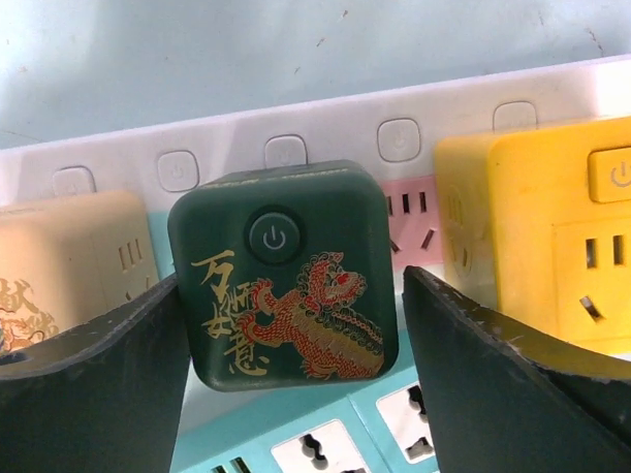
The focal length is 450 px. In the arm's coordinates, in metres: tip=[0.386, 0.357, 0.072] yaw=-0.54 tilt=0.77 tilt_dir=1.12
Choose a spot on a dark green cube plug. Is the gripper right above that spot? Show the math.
Dark green cube plug: pixel (278, 230)
Where the gripper would land: (300, 278)
Gap right in the image: about -0.002 m
Gap up in the image: about 0.021 m
Image right, in the arm's axes = (cos(yaw), sin(yaw)) = (cos(-0.54), sin(-0.54)) = (0.858, -0.514)
Image up, in the arm's axes = (-sin(yaw), cos(yaw)) = (0.514, 0.858)
Move = gap right * image right + gap up * image up = -0.002 * (0.858, -0.514) + 0.021 * (0.514, 0.858) = (0.009, 0.019) m
Goal = tip + move = (0.386, 0.357) + (0.009, 0.019) = (0.395, 0.376) m
Distance to move = sqrt(0.009^2 + 0.019^2) = 0.021 m
Lined up (within 0.02 m)? 0.021 >= 0.02, so no
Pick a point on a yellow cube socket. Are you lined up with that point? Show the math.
Yellow cube socket: pixel (589, 207)
Where the gripper would land: (300, 278)
Gap right in the image: about 0.072 m
Gap up in the image: about 0.028 m
Image right, in the arm's axes = (cos(yaw), sin(yaw)) = (cos(-0.54), sin(-0.54)) = (0.858, -0.514)
Image up, in the arm's axes = (-sin(yaw), cos(yaw)) = (0.514, 0.858)
Move = gap right * image right + gap up * image up = 0.072 * (0.858, -0.514) + 0.028 * (0.514, 0.858) = (0.076, -0.013) m
Goal = tip + move = (0.386, 0.357) + (0.076, -0.013) = (0.462, 0.344) m
Distance to move = sqrt(0.076^2 + (-0.013)^2) = 0.077 m
Lined up (within 0.02 m)? 0.077 >= 0.02, so no
